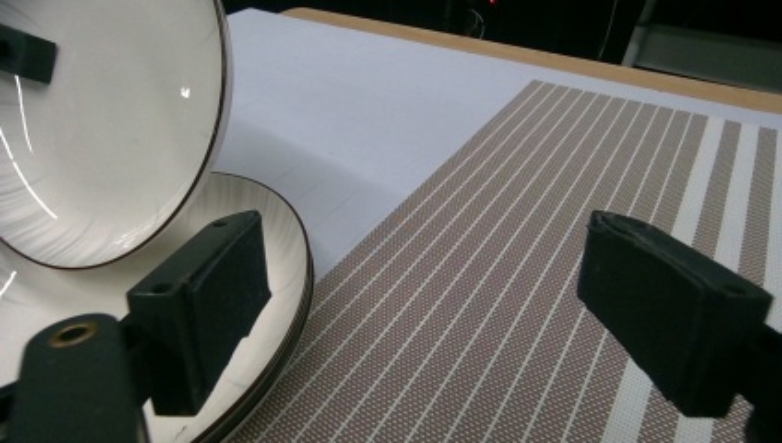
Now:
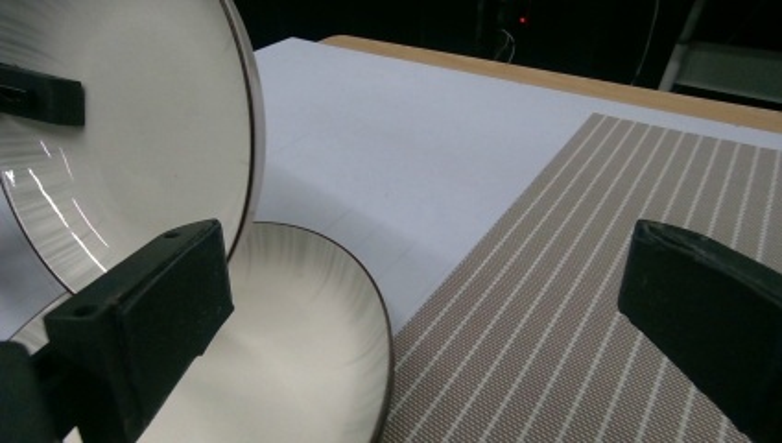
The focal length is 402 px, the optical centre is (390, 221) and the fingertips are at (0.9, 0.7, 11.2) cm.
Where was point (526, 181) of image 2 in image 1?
[463, 140]
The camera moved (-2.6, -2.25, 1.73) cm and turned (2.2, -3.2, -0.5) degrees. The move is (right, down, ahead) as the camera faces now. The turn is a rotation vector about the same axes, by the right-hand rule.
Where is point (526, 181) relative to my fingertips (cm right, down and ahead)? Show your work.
In image 1: (463, 140)
Lens distortion: small
With the camera's turn undone = (463, 140) rotated by (-2.2, 3.2, 0.5) degrees = (487, 156)
Parallax in x = 487 − 526 = -39 px
Pixels from centre = 487 − 390 = 97 px
Depth = (focal length × move right − pixels from centre × move ahead) / parallax = (402 × (-2.6) − 97 × 1.73) / (-39) = (-1045.2 − 167.81) / (-39) = -1213.01 / (-39) = 31.1 cm
Right of the camera = (x − centre x) × depth / focal length = (526 − 390) × 31.1 / 402 = 10.5 cm
Down from the camera = (y − centre y) × depth / focal length = (181 − 221) × 31.1 / 402 = -3.1 cm
From the fingertips = (right, down, depth) − fingertips = (10.5, -3.1, 31.1) − (0.9, 0.7, 11.2) = (9.6, -3.8, 19.9) cm
Would the fingertips close on that exact spot? no
